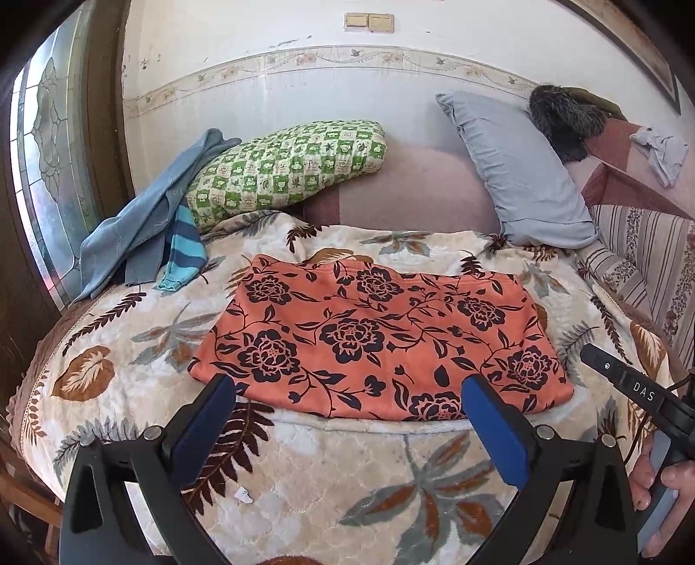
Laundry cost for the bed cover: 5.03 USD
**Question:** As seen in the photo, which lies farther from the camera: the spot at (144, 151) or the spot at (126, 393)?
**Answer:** spot at (144, 151)

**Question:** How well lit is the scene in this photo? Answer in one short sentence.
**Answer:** The scene is well lit, with the bedding and wall clearly visible.

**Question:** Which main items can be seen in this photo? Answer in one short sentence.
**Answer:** There are pillows, a folded floral cloth, a leaf-patterned bed cover, some clothes, a window, a hand and gripper jaws.

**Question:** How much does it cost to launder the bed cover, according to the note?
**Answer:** 5.03 USD

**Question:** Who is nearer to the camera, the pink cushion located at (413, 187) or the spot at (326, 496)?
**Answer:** spot at (326, 496)

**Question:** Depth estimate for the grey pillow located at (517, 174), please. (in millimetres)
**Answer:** 529

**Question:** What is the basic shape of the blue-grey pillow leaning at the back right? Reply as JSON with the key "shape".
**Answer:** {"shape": "rectangular"}

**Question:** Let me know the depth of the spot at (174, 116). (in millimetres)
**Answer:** 748

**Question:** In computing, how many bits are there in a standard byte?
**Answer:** Eight bits

